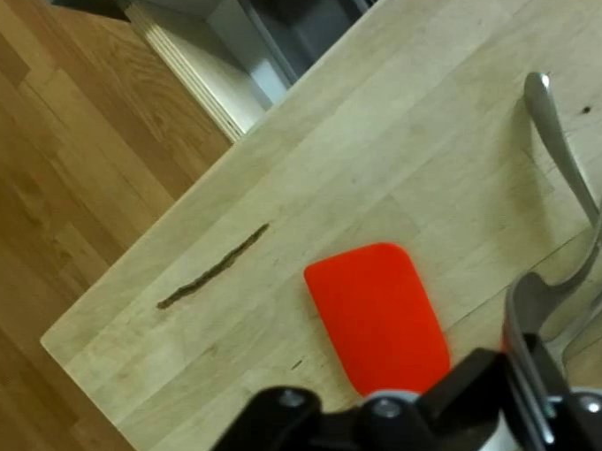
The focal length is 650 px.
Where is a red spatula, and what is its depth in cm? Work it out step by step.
Position in the image: (380, 319)
Edges: (331, 343), (430, 300)
Apparent span = sqrt((430 - 331)**2 + (343 - 300)**2) = 108 px
Real span ~ 5.6 cm
Distance from the camera = focal length * real span / apparent span = 650 * 5.6 / 108 = 33.7 cm
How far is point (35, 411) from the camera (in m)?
1.640
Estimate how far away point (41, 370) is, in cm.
159.6
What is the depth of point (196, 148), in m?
1.327
